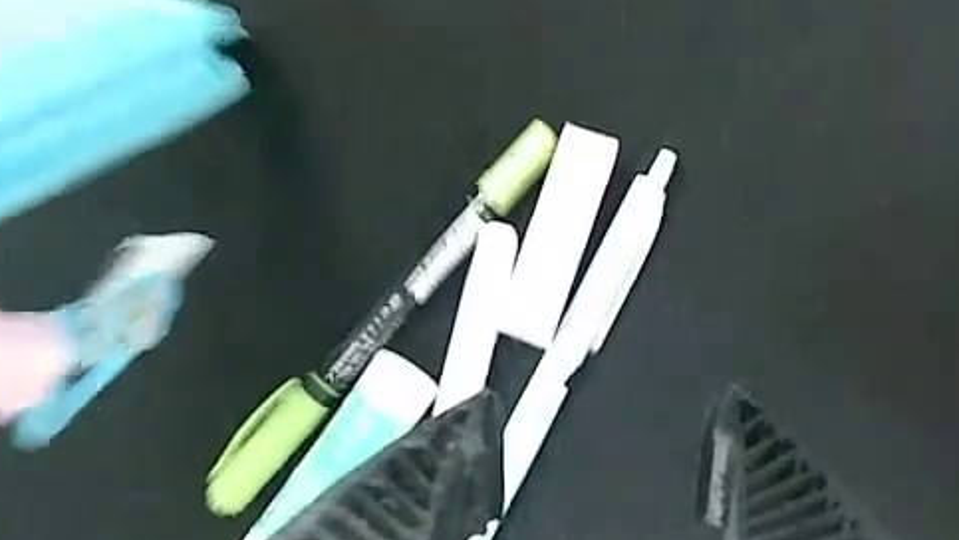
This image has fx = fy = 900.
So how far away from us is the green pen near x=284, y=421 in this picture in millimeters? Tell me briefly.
247mm or so.
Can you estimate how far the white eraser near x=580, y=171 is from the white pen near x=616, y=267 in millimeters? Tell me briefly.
About 29mm apart.
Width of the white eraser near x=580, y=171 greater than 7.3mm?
yes
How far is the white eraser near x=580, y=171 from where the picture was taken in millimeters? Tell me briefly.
About 258mm.
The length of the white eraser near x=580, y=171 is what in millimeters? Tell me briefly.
Probably 63mm.
